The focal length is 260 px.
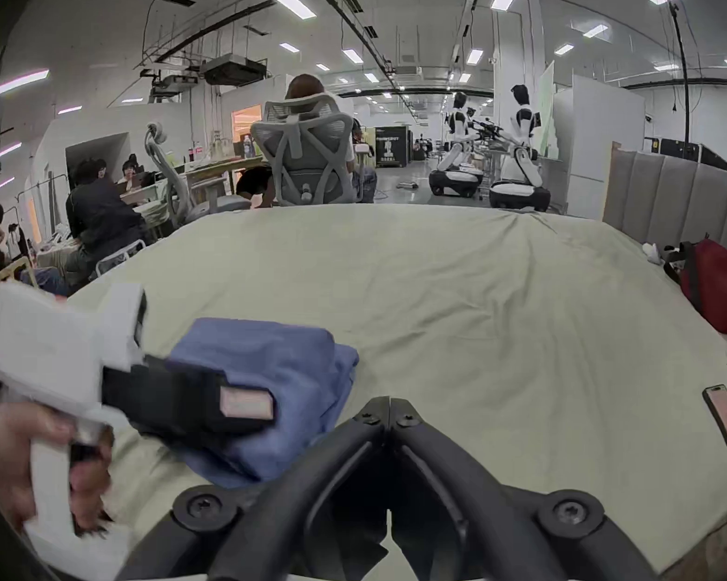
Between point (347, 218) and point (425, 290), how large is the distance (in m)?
0.53

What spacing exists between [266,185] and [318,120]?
1.82 m

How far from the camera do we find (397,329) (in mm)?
363

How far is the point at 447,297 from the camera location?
42.0cm

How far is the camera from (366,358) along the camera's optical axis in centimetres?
31.9

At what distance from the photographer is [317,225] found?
0.85 metres

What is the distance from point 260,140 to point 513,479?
1.49m

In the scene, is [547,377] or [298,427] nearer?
[298,427]

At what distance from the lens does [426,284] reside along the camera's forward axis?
0.46m

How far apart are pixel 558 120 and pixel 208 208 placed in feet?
12.72

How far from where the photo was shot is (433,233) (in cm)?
70.1

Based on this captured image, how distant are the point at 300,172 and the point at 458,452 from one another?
4.753ft

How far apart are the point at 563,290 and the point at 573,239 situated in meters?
0.39

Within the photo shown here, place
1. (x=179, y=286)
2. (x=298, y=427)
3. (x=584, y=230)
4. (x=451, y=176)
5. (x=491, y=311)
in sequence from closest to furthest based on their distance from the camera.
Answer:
(x=298, y=427) < (x=491, y=311) < (x=179, y=286) < (x=584, y=230) < (x=451, y=176)

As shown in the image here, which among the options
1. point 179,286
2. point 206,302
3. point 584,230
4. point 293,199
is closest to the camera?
point 206,302

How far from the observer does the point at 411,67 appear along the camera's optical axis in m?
5.70

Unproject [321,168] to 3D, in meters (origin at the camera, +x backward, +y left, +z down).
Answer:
(-1.287, 0.232, -0.634)

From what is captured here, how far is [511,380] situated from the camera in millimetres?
260

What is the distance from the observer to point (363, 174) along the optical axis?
1632 mm

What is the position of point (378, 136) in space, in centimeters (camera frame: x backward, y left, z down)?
(-609.0, -29.4, -398.7)

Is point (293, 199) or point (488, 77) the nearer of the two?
point (293, 199)

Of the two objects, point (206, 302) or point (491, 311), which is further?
point (206, 302)

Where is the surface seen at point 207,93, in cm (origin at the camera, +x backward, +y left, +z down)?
(-505.1, 441.4, -521.0)
